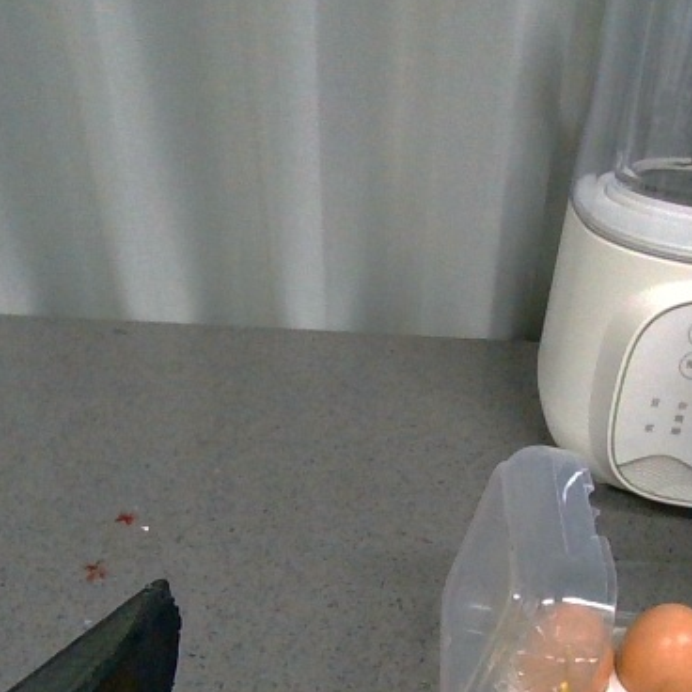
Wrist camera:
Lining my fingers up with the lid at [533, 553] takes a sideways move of 0.028 m to the right.
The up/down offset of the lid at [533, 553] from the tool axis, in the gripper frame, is 0.077 m down.
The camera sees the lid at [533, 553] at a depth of 0.237 m.
